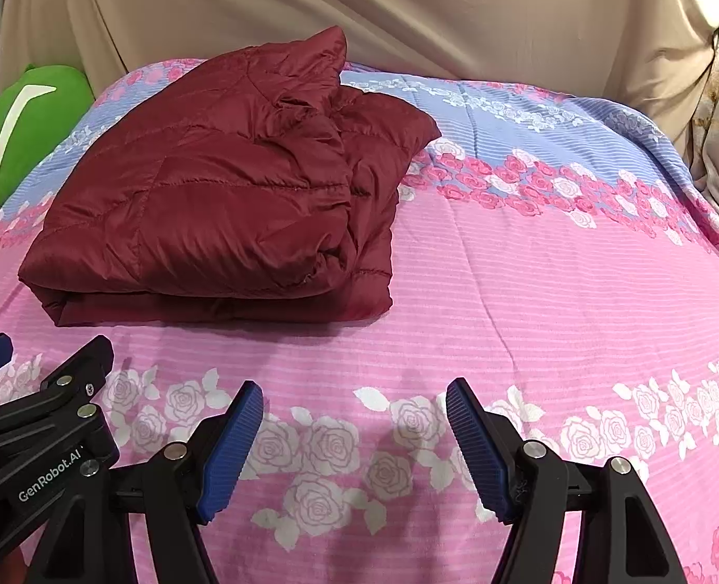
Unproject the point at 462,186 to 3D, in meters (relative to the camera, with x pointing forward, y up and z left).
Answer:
(0.265, 0.093, -0.090)

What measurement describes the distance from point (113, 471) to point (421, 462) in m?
0.106

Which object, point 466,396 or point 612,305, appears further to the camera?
point 612,305

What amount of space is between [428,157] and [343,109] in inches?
4.79

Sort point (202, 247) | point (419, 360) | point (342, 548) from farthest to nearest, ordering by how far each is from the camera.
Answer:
1. point (419, 360)
2. point (202, 247)
3. point (342, 548)

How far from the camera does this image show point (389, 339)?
0.154 metres

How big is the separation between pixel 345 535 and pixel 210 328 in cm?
11.5

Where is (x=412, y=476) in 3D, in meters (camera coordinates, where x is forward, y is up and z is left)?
(0.107, -0.069, -0.020)

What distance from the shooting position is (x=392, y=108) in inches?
8.55

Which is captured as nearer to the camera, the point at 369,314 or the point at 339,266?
the point at 339,266

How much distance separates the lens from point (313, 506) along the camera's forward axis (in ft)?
0.311

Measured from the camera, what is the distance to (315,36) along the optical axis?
0.241 metres

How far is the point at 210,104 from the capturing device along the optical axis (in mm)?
188

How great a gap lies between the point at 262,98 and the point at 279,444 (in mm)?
213

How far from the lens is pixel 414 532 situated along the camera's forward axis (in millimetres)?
89

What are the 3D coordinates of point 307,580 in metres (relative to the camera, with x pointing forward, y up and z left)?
(0.071, -0.091, 0.016)

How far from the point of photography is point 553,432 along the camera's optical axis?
0.118 metres

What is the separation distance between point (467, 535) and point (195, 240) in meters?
0.156

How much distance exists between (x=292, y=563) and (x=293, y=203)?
0.458ft

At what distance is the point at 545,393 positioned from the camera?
133 mm

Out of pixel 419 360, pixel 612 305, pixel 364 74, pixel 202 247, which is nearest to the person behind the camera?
pixel 202 247

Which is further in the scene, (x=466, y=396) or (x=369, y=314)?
(x=369, y=314)

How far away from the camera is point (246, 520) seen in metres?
0.087
